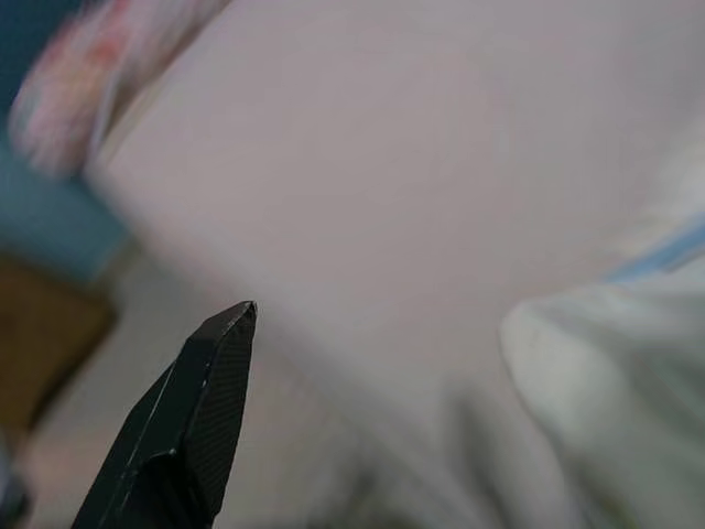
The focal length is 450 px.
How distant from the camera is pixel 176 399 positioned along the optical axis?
0.076 meters

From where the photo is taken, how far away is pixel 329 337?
0.287 metres

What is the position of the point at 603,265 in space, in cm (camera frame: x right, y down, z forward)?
(11.0, 0.2, 19.5)

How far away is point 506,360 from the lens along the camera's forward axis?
199mm

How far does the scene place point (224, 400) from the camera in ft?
0.281

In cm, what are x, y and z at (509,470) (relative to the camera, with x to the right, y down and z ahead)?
(6.7, 8.9, 18.9)

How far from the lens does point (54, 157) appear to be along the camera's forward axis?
87.9 cm

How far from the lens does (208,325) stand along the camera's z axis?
0.098 meters

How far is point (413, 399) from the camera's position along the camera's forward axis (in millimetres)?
228

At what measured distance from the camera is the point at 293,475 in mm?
854

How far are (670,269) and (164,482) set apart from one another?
0.194m

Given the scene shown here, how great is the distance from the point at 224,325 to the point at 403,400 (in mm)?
159

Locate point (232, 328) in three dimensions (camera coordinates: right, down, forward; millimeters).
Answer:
(-26, 15, 96)

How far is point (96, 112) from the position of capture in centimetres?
86.6
